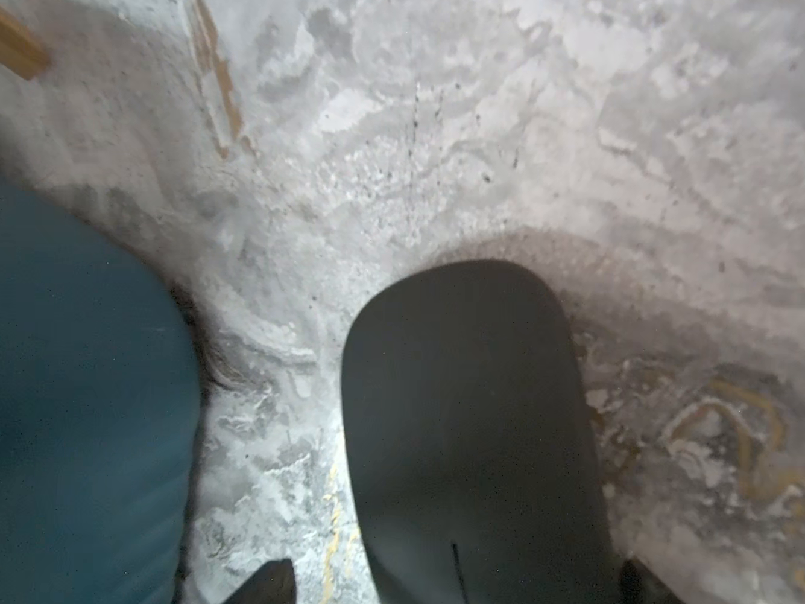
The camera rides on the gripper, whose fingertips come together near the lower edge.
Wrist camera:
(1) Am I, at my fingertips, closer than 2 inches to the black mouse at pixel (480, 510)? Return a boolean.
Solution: true
